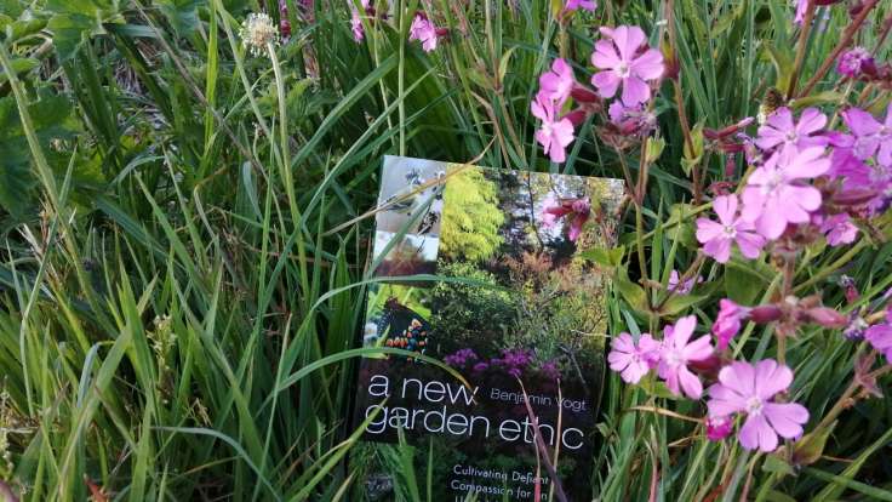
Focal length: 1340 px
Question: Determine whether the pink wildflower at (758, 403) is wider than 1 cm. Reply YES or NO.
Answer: YES

